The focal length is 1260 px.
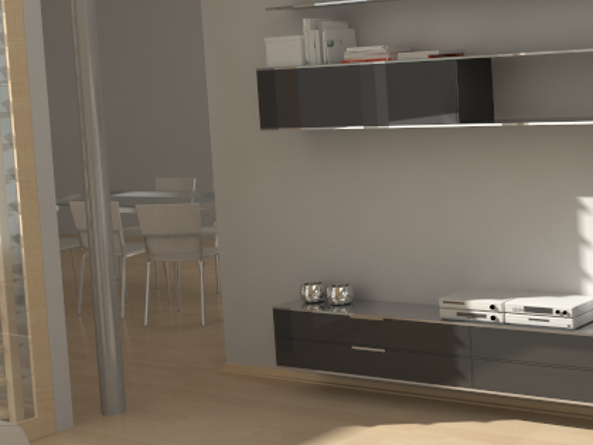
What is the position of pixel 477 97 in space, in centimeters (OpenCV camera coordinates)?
(82, -57, 564)

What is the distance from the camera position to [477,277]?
5948 mm

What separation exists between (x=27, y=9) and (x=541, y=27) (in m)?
2.39

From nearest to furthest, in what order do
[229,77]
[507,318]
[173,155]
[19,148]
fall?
[507,318] < [19,148] < [229,77] < [173,155]

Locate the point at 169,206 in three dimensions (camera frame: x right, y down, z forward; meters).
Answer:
(-0.83, -0.11, 8.38)

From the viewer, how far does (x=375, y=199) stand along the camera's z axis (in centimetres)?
629

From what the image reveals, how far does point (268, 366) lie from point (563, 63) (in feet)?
8.10

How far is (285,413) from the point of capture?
618cm

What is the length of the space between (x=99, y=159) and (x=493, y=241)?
1.96 m

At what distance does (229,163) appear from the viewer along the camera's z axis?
22.7ft

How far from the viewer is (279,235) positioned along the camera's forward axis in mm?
6745

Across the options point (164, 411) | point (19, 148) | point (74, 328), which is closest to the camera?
point (19, 148)

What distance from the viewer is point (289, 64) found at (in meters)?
6.16

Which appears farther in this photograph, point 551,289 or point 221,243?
point 221,243

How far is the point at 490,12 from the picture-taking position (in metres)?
5.69

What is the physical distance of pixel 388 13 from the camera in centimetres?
608

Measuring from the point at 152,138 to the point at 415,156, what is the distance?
7108 mm

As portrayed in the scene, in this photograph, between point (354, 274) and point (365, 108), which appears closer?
point (365, 108)

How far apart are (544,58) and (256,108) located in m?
1.78

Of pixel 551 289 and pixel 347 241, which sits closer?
pixel 551 289

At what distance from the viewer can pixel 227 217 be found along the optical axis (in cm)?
698

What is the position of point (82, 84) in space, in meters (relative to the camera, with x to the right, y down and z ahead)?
(-1.03, -0.67, 6.22)

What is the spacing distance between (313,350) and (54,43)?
8243 millimetres
